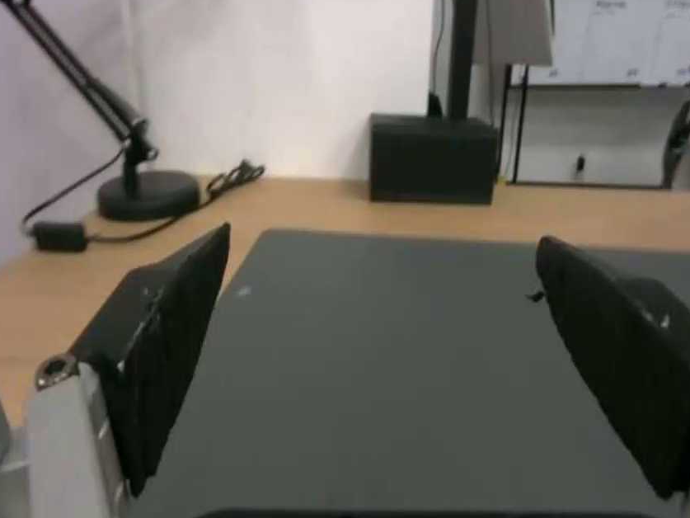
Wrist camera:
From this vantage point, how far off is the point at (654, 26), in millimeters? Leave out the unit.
2535
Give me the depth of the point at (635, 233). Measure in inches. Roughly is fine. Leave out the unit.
22
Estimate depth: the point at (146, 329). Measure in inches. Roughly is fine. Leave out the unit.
3
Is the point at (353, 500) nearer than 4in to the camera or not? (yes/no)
No.
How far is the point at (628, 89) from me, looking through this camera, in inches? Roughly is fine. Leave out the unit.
105
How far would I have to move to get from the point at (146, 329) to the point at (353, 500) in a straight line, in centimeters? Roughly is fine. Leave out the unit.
17
